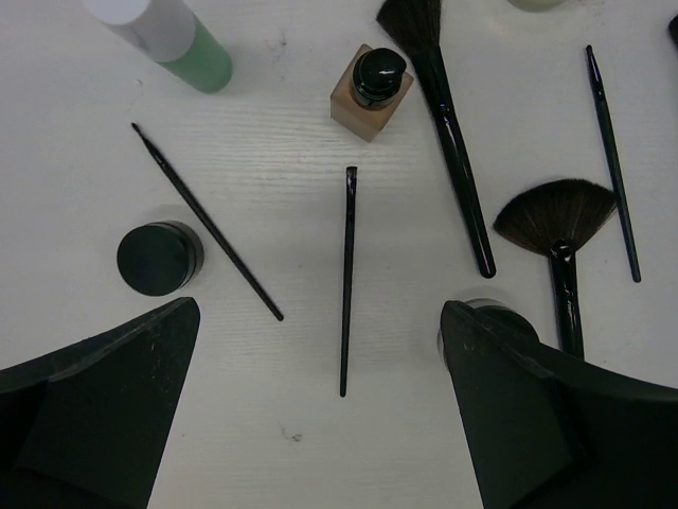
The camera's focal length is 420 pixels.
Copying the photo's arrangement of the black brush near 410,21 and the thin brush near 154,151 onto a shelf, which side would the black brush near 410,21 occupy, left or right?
right

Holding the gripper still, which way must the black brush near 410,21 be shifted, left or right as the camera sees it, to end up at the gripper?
left

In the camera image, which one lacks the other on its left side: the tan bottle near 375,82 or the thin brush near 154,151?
the thin brush

